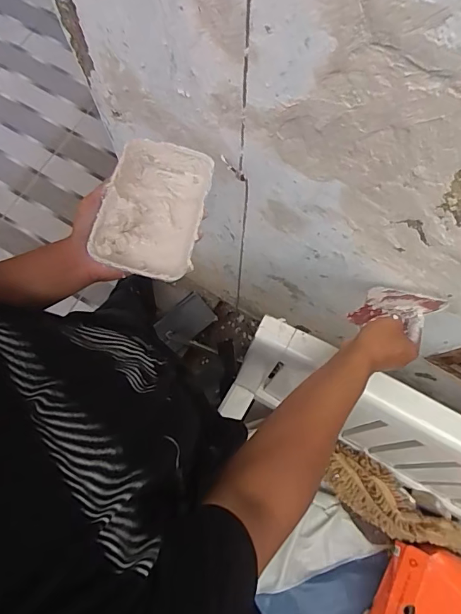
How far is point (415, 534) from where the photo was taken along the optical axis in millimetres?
839

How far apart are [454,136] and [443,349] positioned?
53.9 centimetres

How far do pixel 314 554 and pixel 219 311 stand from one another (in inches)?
32.14

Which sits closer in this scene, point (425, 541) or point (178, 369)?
point (178, 369)

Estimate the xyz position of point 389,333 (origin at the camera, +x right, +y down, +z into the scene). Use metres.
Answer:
(0.202, 0.034, 0.541)

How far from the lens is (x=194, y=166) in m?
0.541

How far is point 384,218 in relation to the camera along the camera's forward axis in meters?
0.562

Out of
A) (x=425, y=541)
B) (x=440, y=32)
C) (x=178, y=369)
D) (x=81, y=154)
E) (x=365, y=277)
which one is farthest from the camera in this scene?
(x=81, y=154)

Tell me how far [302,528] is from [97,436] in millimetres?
771

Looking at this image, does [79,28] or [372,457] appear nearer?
[79,28]

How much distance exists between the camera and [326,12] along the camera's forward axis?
13.90 inches

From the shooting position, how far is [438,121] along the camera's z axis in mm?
390

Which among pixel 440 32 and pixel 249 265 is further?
pixel 249 265

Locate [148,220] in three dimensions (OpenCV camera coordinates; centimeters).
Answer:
(-10.1, -10.6, 52.6)

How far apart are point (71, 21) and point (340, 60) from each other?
1.256 ft

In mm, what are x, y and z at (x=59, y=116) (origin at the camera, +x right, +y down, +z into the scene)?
(-675, -749, 1683)

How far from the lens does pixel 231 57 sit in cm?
46.0

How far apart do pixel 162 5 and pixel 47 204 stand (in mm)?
1329

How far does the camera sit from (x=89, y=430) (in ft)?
0.992

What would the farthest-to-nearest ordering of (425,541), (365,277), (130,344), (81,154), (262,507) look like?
(81,154), (425,541), (365,277), (130,344), (262,507)

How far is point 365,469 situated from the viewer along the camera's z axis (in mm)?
838

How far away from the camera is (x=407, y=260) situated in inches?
24.31

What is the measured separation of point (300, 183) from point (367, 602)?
851 millimetres
